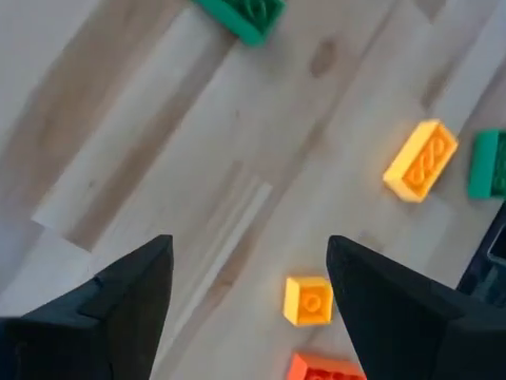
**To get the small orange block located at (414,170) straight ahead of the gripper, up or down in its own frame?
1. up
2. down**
2

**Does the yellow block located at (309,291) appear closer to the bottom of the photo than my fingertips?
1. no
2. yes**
2

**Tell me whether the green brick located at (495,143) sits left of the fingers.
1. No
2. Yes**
1

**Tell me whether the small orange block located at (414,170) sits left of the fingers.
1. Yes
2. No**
2

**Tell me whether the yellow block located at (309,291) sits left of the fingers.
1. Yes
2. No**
2

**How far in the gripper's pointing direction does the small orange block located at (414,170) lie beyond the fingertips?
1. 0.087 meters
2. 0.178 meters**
2

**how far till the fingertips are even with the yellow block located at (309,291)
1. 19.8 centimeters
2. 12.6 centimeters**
2

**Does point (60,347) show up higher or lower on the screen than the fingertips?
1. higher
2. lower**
2

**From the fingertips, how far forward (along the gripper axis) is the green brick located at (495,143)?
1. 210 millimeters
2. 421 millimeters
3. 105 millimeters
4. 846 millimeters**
1

